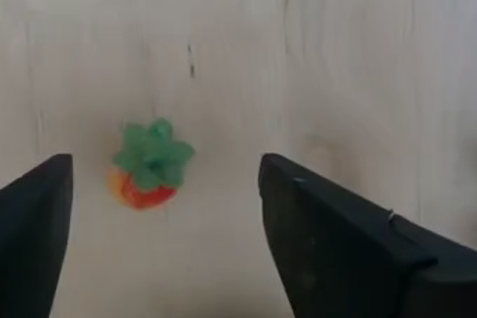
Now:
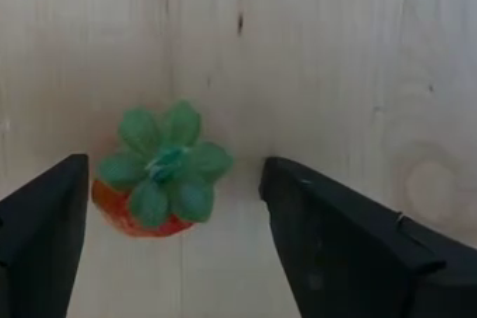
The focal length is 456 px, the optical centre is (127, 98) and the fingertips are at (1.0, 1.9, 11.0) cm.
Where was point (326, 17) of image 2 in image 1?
[243, 64]
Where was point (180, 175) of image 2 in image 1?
[162, 162]
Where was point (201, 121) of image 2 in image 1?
[173, 128]
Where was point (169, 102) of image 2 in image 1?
[152, 119]
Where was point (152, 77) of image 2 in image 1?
[140, 104]
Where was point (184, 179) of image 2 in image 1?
[165, 164]
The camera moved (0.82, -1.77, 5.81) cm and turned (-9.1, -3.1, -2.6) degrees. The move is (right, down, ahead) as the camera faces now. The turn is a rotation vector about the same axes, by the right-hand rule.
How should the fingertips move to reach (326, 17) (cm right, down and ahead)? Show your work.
Same point in image 1: (243, 64)
Lens distortion: small
With the camera's turn undone = (243, 64) rotated by (9.1, 3.1, 2.6) degrees = (276, -5)
Disparity in x = 276 - 326 = -50 px
Pixels from centre = 276 - 127 = 149 px
Depth = (focal length * move right - pixels from centre * move ahead) / disparity = (456 * 0.82 - 149 * 5.81) / (-50) = (373.92 - 865.69) / (-50) = -491.77 / (-50) = 9.8 cm
Right of the camera = (x - centre x) * depth / focal length = (326 - 127) * 9.8 / 456 = 4.3 cm
Down from the camera = (y - centre y) * depth / focal length = (17 - 98) * 9.8 / 456 = -1.7 cm
Offset = (right, down, depth) - fingertips = (4.3, -1.7, 9.8) - (1.0, 1.9, 11.0) = (3.3, -3.6, -1.2) cm
Between the fingers? no
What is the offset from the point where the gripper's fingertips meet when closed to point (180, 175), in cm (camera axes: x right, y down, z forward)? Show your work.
Same point in image 1: (162, 162)
Lens distortion: small
With the camera's turn undone = (162, 162) rotated by (9.1, 3.1, 2.6) degrees = (185, 91)
Disparity in y = 91 - 175 = -84 px
Pixels from centre = 91 - 98 = -7 px
Depth = (focal length * move down - pixels from centre * move ahead) / disparity = (456 * (-1.77) - (-7) * 5.81) / (-84) = (-807.12 - (-40.67)) / (-84) = -766.45 / (-84) = 9.1 cm
Right of the camera = (x - centre x) * depth / focal length = (180 - 127) * 9.1 / 456 = 1.1 cm
Down from the camera = (y - centre y) * depth / focal length = (175 - 98) * 9.1 / 456 = 1.5 cm
Offset = (right, down, depth) - fingertips = (1.1, 1.5, 9.1) - (1.0, 1.9, 11.0) = (0.1, -0.4, -1.9) cm
Between the fingers? yes
